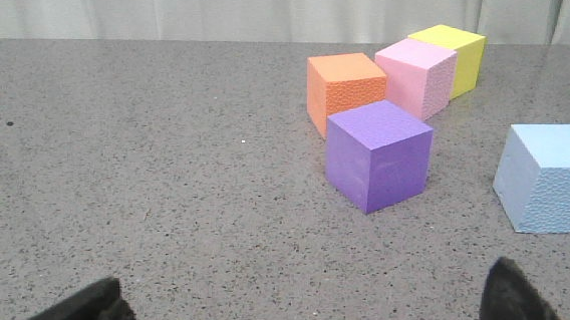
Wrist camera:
Operator: On a mirror-reversed display of this view, which side of the purple cube near (377, 147) would the smoother blue block near (558, 176) show up on, right or left?
Robot: left
Operator: From the viewpoint of someone standing in front of the camera but facing away from the lens, on which side, left or right, does the smoother blue block near (558, 176) sit relative to the purple cube near (377, 147)?
Robot: right
